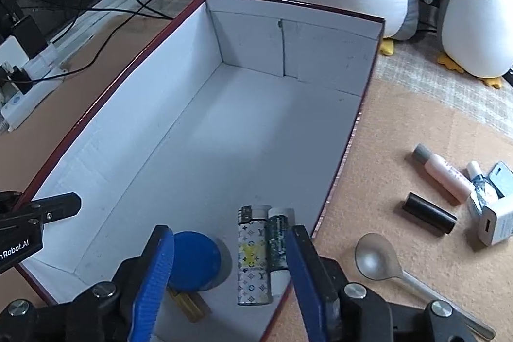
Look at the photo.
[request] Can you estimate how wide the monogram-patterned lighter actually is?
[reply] 2.5 cm wide.
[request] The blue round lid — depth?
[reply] I'd say 22.0 cm.
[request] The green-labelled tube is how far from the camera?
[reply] 22.2 cm from the camera.
